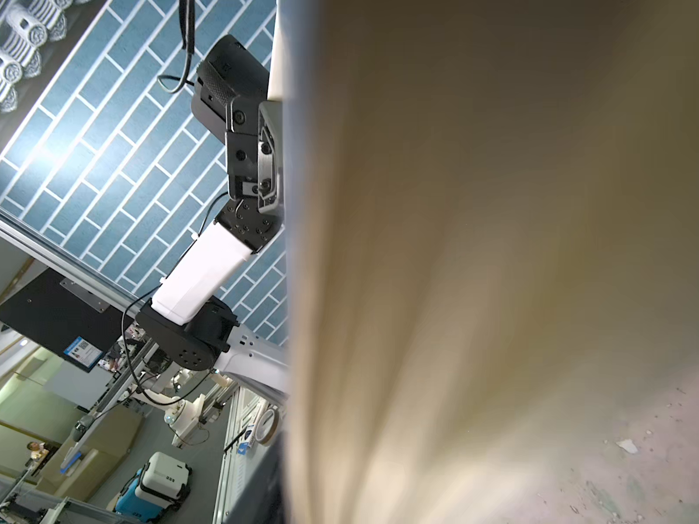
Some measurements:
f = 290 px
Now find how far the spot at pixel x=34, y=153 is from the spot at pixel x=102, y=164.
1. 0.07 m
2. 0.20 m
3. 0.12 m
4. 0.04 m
3.

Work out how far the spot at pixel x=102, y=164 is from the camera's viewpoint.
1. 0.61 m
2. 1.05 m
1.

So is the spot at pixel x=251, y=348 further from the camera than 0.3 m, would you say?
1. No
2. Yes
2.

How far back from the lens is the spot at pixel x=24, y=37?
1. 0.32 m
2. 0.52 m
2.

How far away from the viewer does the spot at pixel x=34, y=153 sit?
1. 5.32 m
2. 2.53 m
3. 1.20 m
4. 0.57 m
4.

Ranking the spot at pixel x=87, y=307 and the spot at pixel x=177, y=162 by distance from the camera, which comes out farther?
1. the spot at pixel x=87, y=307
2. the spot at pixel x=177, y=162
1.

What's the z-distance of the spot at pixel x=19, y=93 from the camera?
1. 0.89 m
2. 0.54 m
2.

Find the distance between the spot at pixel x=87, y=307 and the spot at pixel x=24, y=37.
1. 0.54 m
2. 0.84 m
1.

